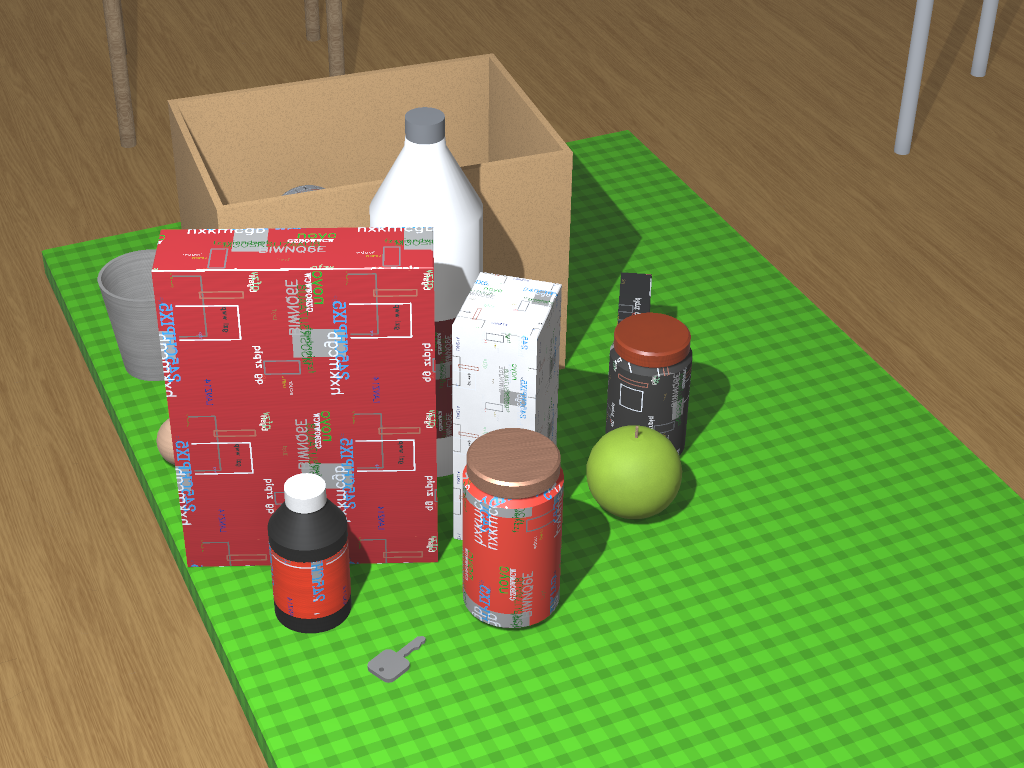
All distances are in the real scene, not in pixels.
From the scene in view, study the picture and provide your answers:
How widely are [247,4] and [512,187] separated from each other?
2.375 metres

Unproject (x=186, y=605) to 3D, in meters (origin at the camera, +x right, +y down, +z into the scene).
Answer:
(-0.406, 0.276, 2.243)

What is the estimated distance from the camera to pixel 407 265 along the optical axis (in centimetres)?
125.0

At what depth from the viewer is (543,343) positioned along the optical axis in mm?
1324

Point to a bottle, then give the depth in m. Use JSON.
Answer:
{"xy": [309, 558], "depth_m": 1.297}

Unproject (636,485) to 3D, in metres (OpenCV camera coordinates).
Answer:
(0.098, 0.080, 1.408)

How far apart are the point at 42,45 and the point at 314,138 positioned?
2.109 meters

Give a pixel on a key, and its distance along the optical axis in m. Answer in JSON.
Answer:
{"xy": [394, 661], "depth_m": 1.312}

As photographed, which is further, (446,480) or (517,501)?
(446,480)

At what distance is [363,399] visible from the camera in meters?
1.311

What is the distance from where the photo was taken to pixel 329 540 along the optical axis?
1298 millimetres

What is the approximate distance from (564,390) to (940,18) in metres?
2.395

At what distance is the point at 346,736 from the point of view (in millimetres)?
1257

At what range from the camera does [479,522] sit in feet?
4.236

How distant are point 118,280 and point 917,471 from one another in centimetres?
71.5

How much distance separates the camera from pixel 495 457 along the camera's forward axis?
1288 mm

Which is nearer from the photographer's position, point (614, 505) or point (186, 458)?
point (186, 458)

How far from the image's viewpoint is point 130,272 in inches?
63.14

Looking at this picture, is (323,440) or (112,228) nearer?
(323,440)
